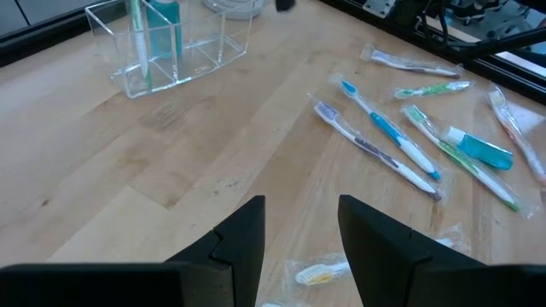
What is the fingertip distance to the toothbrush located at column 408, row 147? Tell me briefly. -> About 0.28 meters straight-line.
What is the lateral distance, with direction, from the gripper tips to the blue bottle located at column 480, row 149? Tell me briefly. -> Something like 0.26 meters right.
Approach-axis distance from fingertips to the blue bottle located at column 480, row 149, please. Tell me briefly. -> 0.25 meters or so.
